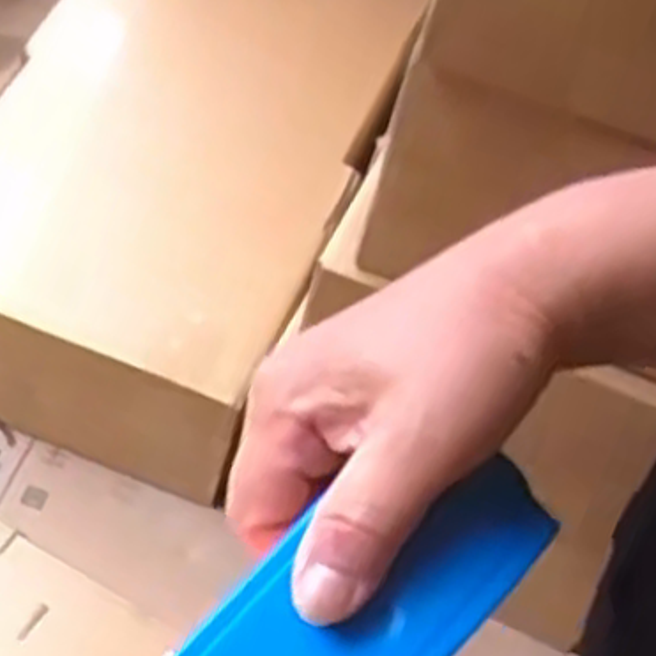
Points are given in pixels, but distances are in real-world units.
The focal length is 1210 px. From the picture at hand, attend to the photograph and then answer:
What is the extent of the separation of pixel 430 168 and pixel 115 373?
0.282 metres

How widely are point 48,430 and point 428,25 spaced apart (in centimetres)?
44.5

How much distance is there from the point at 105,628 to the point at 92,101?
16.64 inches

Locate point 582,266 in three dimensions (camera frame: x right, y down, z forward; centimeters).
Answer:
(7.0, -1.6, 35.4)

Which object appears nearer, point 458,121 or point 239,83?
point 458,121

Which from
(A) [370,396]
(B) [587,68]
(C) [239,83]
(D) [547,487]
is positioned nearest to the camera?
(A) [370,396]

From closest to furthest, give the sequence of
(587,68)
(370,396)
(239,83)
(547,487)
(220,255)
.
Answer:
(370,396), (587,68), (547,487), (220,255), (239,83)

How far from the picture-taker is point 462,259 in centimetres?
37.9

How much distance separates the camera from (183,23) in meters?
1.052

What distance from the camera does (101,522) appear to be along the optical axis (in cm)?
83.7

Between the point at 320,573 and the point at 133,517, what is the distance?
1.752 feet

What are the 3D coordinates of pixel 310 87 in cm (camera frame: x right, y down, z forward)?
(-1.7, -19.2, 102.2)

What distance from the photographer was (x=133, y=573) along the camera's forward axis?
801 mm

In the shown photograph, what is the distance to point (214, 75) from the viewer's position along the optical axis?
1013 mm

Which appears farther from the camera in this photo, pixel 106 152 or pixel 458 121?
pixel 106 152

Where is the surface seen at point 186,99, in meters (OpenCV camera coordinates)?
(-0.114, -0.179, 0.988)

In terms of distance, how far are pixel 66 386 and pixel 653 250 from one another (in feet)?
1.781

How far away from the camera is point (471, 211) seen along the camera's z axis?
0.621m

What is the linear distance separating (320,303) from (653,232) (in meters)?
0.345

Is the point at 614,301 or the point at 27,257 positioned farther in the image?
the point at 27,257

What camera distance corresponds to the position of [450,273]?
377mm

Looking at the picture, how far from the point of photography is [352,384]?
1.147 feet

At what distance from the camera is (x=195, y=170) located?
0.946 m
